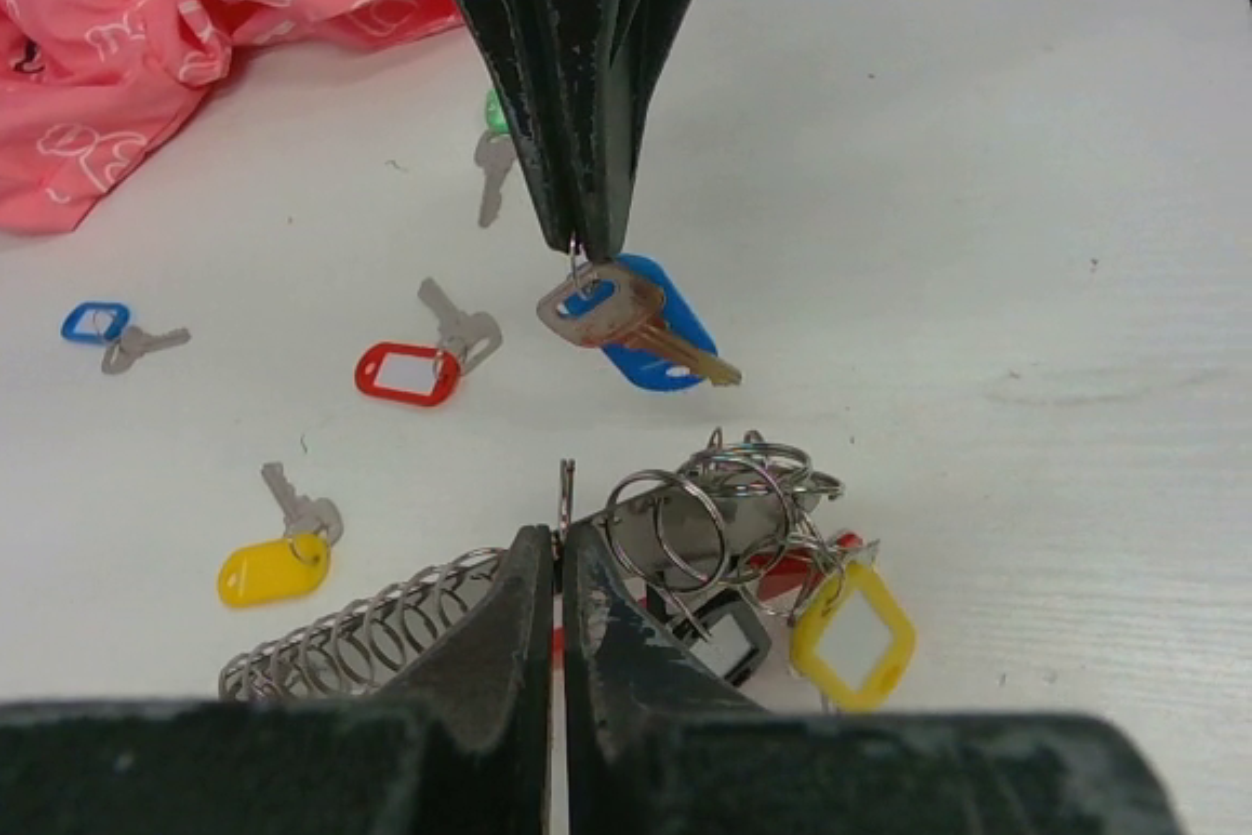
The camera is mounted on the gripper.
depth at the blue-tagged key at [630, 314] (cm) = 17.1
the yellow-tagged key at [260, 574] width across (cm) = 2.1
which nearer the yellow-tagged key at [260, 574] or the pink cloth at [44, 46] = yellow-tagged key
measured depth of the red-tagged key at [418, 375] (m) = 0.309
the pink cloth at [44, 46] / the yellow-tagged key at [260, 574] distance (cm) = 37.7
